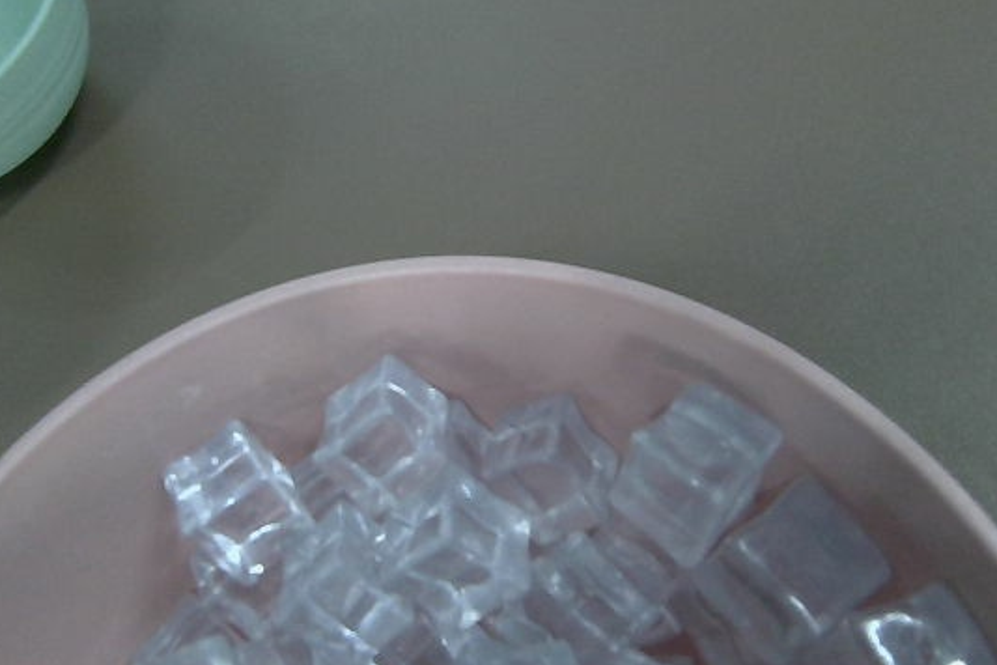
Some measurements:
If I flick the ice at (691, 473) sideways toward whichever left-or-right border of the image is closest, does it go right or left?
right
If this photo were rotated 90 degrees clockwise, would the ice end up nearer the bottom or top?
bottom
